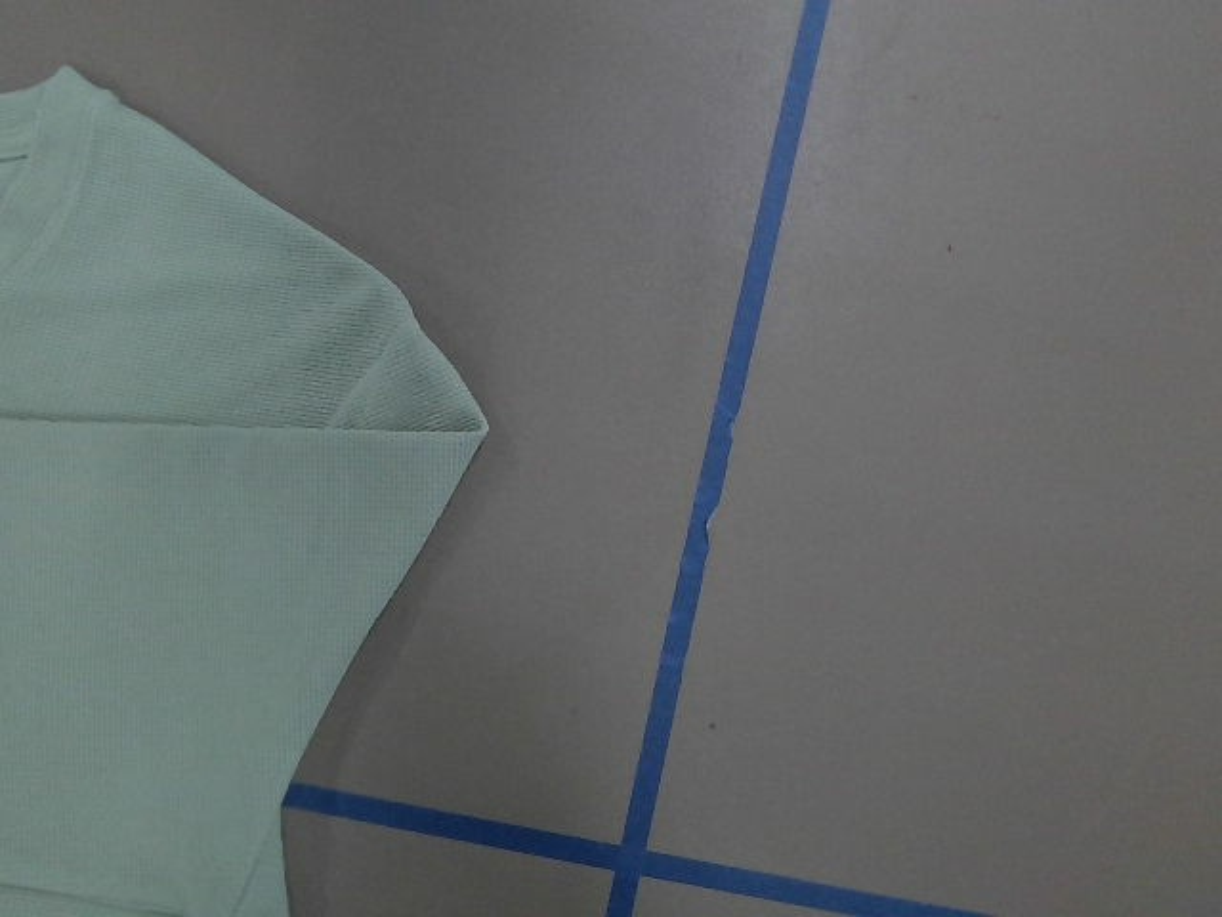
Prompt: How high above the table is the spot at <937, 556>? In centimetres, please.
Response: Approximately 0.0 cm

